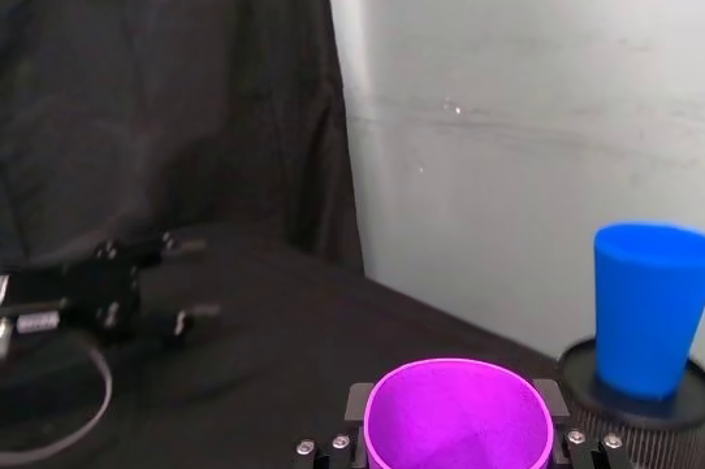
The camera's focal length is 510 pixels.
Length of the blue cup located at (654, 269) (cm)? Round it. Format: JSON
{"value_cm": 10}
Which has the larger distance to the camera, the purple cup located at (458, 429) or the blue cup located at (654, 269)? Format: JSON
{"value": "blue cup"}
